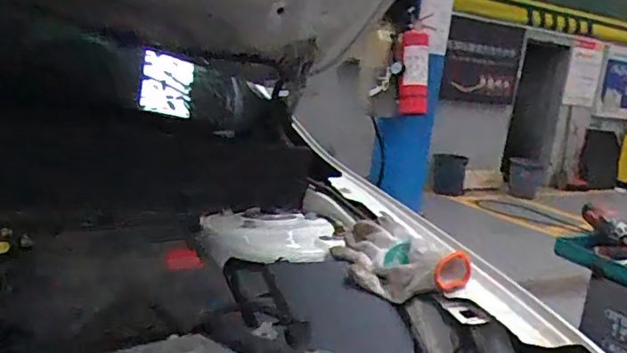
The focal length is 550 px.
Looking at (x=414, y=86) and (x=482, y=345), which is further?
(x=414, y=86)

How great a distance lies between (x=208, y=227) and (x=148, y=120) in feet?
0.937

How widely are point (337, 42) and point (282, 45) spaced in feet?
0.348

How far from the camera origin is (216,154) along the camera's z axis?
3.533 ft

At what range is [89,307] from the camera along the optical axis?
0.557m

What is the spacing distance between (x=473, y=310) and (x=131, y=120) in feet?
2.230

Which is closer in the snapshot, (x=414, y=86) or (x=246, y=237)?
(x=246, y=237)

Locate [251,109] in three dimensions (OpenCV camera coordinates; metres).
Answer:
(-0.137, -0.149, 1.227)

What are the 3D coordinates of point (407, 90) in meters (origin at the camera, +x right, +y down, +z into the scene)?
(0.490, -0.448, 2.881)

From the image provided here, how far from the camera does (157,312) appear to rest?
563 millimetres

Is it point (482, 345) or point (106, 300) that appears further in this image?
point (482, 345)

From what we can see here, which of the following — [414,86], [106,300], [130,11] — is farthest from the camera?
[414,86]

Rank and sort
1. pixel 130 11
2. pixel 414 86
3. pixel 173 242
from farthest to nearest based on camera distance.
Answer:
pixel 414 86 → pixel 130 11 → pixel 173 242

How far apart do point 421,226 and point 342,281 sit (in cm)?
15.5

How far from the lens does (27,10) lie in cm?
102.3

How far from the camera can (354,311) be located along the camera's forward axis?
0.740 meters

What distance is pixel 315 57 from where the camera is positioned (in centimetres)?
110.8

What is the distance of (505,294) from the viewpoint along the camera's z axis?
65.4 cm

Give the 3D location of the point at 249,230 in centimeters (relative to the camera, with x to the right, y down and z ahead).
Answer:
(-9.5, 8.0, 82.1)

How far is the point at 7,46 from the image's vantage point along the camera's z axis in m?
1.077

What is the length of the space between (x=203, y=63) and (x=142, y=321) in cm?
64.0

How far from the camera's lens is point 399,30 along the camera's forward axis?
9.243ft

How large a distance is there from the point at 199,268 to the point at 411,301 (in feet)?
0.875
